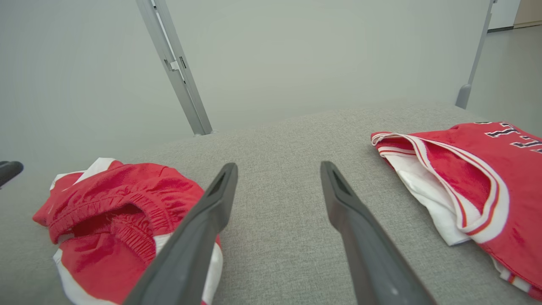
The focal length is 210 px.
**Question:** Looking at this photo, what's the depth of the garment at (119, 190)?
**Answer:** 0.231 meters.

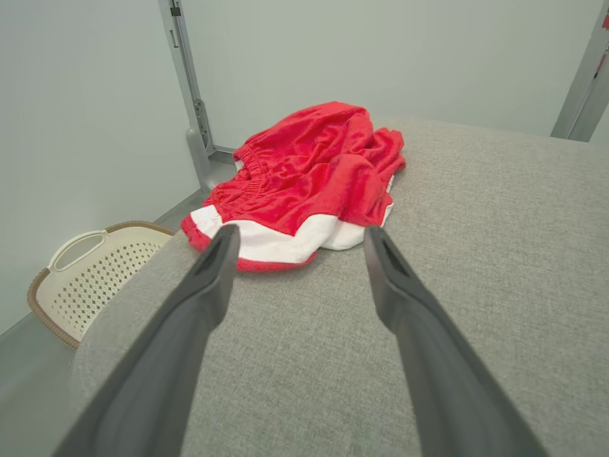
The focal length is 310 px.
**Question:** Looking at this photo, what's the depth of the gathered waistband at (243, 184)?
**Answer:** 0.332 meters.

